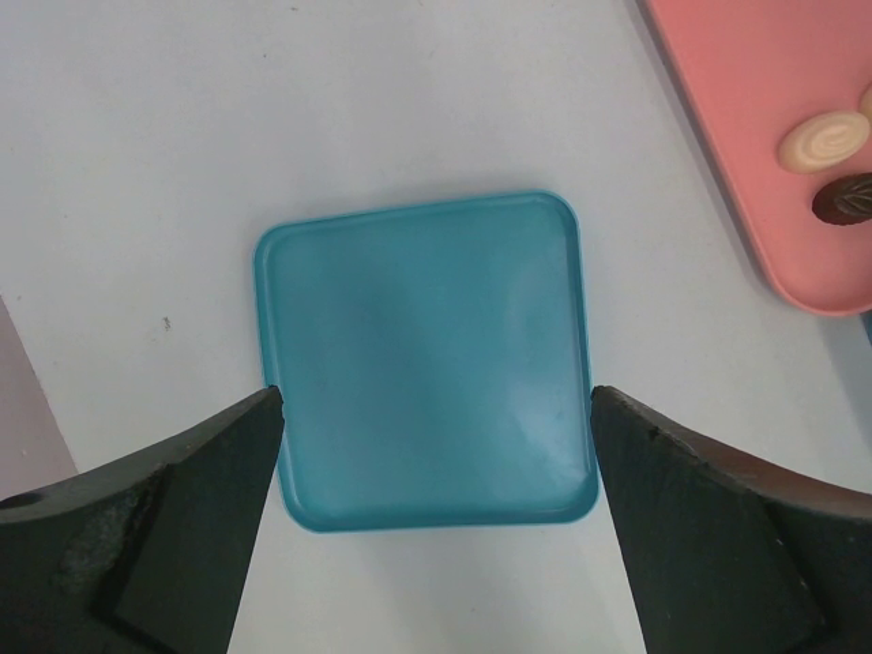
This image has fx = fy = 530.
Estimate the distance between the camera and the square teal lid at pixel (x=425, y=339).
31cm.
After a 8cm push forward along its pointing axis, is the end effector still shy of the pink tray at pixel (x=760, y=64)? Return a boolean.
True
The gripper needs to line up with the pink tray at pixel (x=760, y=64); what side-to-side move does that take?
Estimate: 16cm right.
